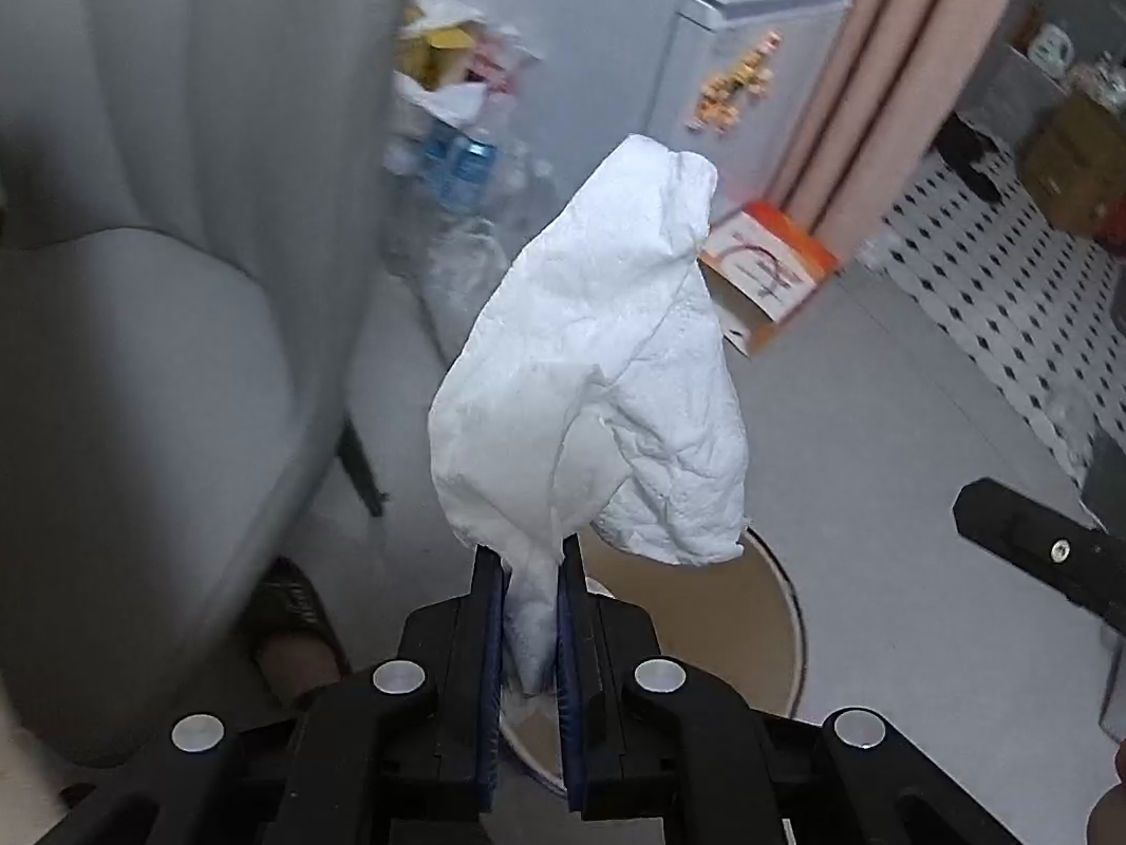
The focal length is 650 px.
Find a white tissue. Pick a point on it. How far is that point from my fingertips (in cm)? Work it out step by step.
Where the fingertips would meet: at (519, 558), depth ≈ 13.1 cm
White tissue: at (588, 401), depth ≈ 11.1 cm
Forward = object depth - fingertip depth = 11.1 - 13.1 = -2.0 cm
Right of the fingertips ≈ 1.2 cm
Down from the fingertips ≈ -3.3 cm
Distance = sqrt(forward^2 + right^2 + down^2) = sqrt((-2.0)^2 + 1.2^2 + (-3.3)^2) = 4.0 cm
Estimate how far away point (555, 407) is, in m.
0.107
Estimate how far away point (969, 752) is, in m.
0.751
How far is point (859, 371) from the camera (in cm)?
114.1
